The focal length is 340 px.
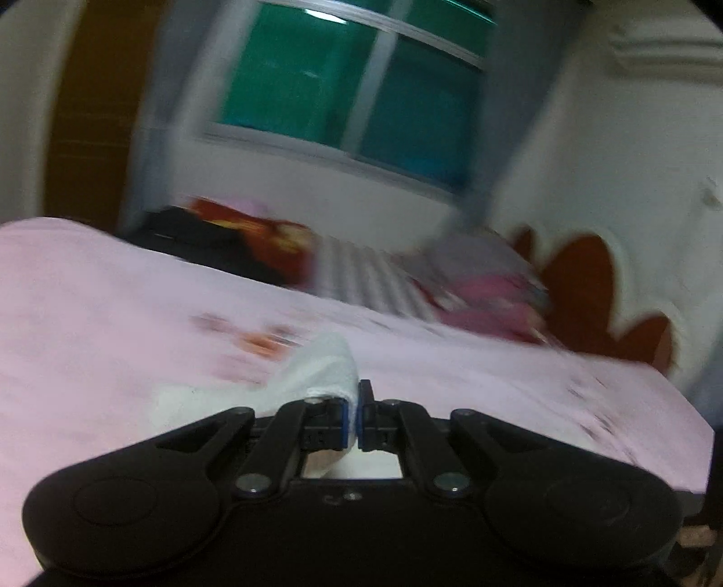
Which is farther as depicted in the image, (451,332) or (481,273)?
(481,273)

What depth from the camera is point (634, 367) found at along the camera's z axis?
70.8cm

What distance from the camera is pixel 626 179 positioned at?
3.851ft

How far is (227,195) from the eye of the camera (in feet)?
5.652

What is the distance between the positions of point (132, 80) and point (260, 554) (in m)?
2.204

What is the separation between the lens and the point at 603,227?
1.238m

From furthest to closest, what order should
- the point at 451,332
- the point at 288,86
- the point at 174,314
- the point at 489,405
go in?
1. the point at 288,86
2. the point at 451,332
3. the point at 489,405
4. the point at 174,314

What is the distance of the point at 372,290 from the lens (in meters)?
1.362

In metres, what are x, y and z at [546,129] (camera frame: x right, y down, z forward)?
(1.262, -1.131, 1.696)

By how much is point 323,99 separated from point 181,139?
82.8 cm

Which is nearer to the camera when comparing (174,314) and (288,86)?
(174,314)

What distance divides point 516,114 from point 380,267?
127.2 centimetres

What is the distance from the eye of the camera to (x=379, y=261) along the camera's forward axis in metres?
1.741

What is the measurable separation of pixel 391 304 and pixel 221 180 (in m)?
1.179

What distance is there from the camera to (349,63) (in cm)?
153.2

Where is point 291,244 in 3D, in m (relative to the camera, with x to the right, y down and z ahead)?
(-0.221, -0.222, 1.212)

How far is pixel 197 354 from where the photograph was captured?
12.44 inches

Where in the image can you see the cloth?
[326, 366]
